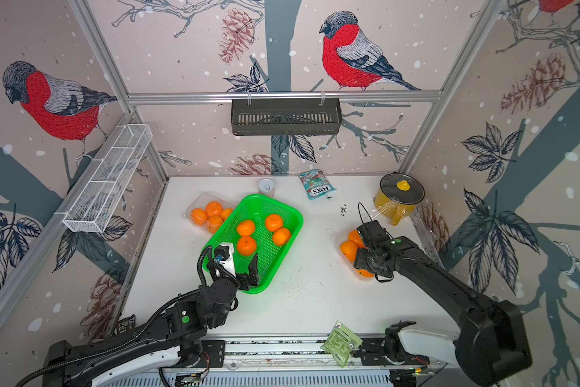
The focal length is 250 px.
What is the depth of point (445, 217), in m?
0.948
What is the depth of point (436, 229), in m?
1.002
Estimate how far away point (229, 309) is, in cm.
54.9
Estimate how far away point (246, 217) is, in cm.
104.5
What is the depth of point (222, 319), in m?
0.570
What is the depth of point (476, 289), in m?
0.808
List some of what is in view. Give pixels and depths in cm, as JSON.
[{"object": "green snack packet", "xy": [340, 344], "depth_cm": 75.4}]
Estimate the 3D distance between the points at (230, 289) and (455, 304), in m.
0.433
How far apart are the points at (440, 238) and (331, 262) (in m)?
0.452
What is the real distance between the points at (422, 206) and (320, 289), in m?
0.611
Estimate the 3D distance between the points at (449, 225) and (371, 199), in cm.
30.5
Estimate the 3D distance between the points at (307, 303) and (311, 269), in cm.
12.5
